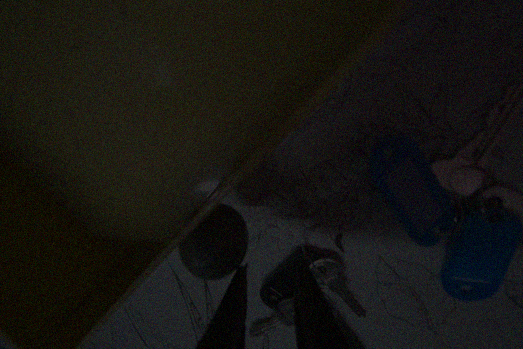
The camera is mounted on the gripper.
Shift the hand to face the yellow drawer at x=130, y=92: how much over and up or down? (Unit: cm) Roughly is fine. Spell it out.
Left seven centimetres, up six centimetres.
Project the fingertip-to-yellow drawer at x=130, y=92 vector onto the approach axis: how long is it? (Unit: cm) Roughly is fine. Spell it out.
Five centimetres.
